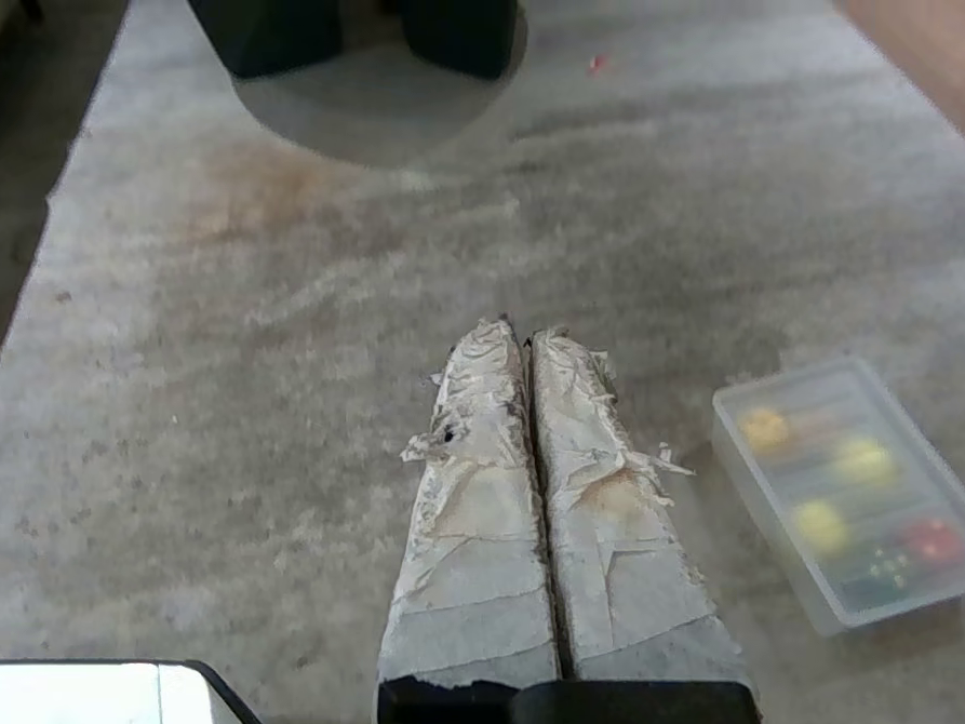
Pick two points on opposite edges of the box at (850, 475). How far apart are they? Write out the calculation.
True size ≈ 26.7 cm
Edge pixels: (791, 371), (924, 606)
Size in pixels = √((924 - 791)² + (606 - 371)²) = 270 px
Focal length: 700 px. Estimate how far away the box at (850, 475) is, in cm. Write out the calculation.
Depth = focal length × true size / size in pixels = 700 × 26.7 / 270 = 69.2 cm
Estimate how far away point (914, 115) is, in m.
1.137
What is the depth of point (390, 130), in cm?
122.5
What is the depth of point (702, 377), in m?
0.859
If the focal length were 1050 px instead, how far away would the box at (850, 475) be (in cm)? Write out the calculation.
Depth = focal length × true size / size in pixels = 1050 × 26.7 / 270 = 103.8 cm
